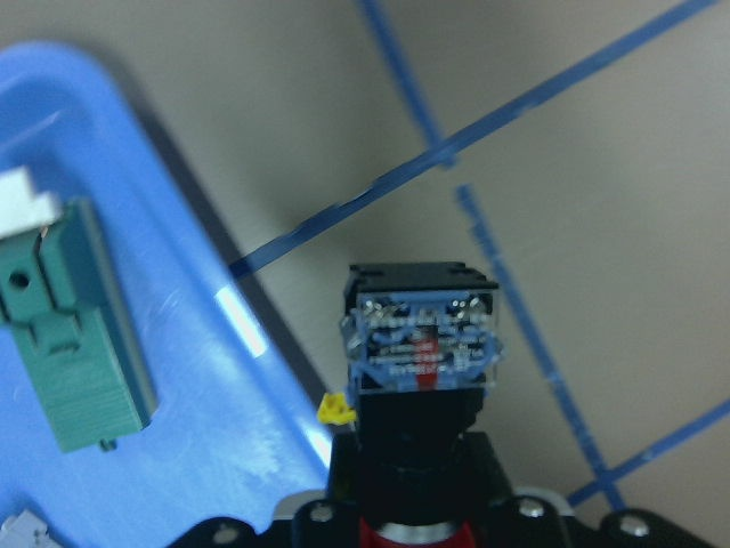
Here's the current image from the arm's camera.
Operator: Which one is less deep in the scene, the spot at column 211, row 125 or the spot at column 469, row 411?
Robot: the spot at column 469, row 411
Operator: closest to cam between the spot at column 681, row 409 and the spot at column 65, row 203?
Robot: the spot at column 65, row 203
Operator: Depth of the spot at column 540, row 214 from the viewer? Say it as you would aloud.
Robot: three hundred seven millimetres
